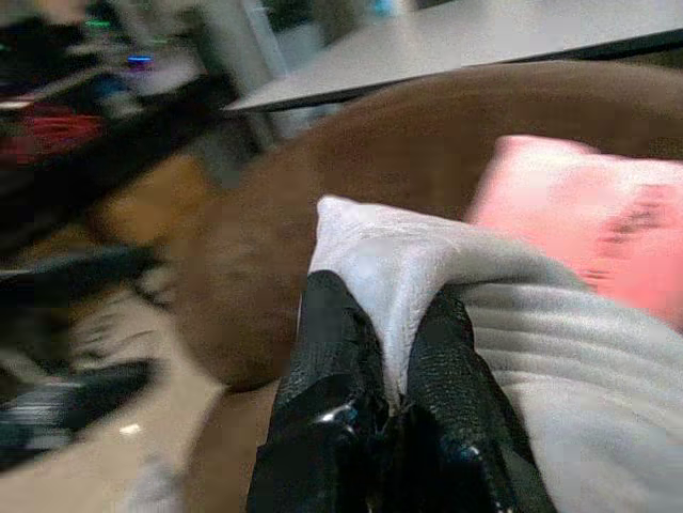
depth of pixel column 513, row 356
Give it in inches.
3.6
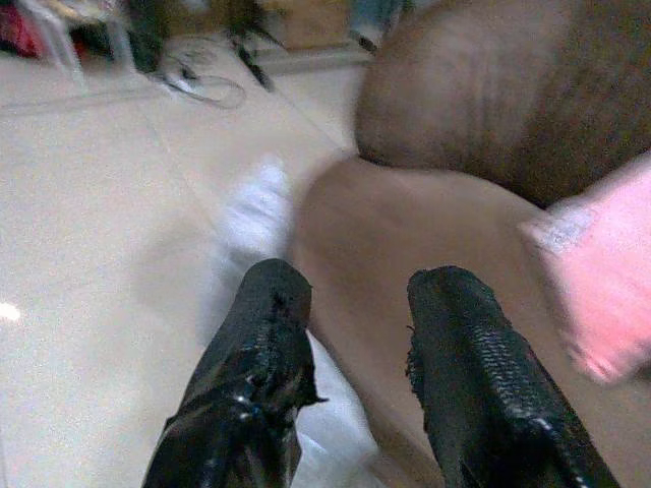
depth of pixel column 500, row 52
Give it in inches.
28.0
